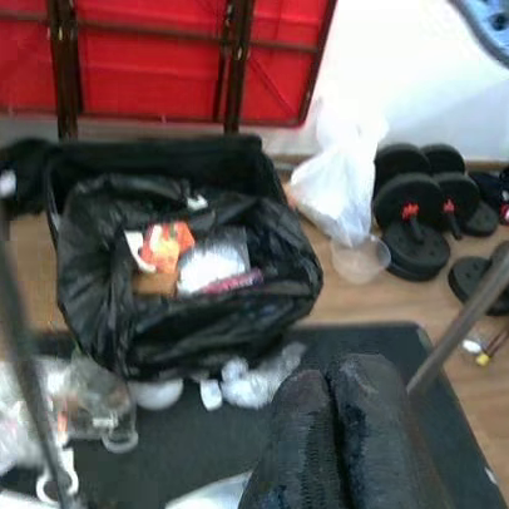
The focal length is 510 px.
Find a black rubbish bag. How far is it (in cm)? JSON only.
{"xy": [146, 337], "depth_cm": 91.6}
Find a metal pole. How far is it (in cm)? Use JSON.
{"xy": [503, 272], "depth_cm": 51.6}
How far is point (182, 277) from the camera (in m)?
1.048
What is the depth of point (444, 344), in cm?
57.4
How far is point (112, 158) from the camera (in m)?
1.021
